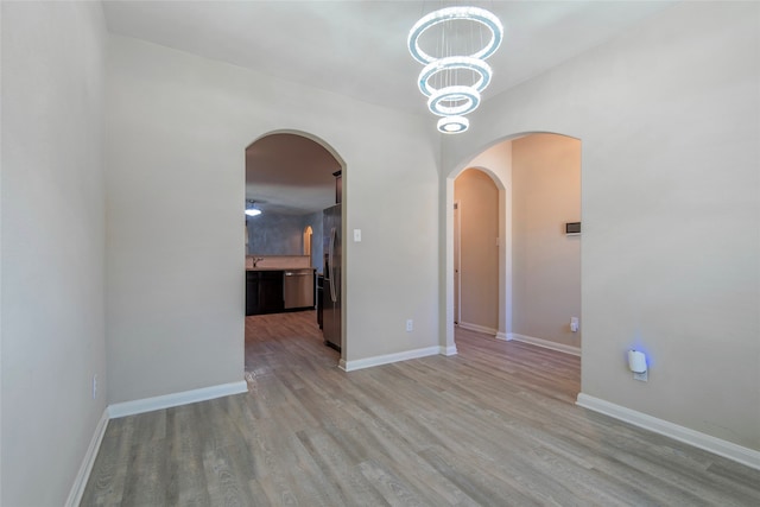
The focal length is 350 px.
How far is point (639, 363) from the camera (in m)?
2.445
